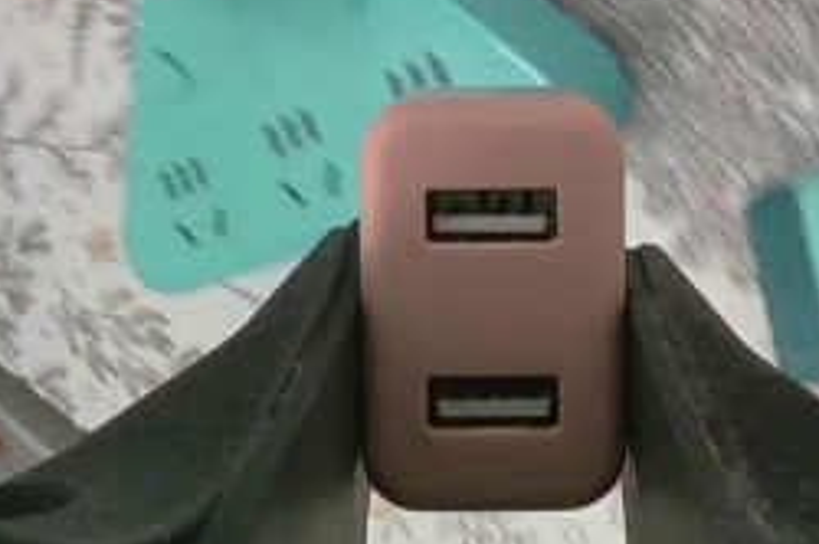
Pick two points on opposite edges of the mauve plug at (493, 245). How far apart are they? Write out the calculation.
Actual size ≈ 4.2 cm
Endpoints: (493, 90), (493, 506)
Apparent size = 506 − 90 = 416 px
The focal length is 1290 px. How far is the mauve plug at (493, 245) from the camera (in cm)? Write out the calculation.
Distance = focal length × actual size / apparent size = 1290 × 4.2 / 416 = 13.0 cm
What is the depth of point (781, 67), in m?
0.28
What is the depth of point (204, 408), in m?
0.09
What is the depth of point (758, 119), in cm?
28.3
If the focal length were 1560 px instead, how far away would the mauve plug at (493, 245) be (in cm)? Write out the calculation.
Distance = focal length × actual size / apparent size = 1560 × 4.2 / 416 = 15.8 cm
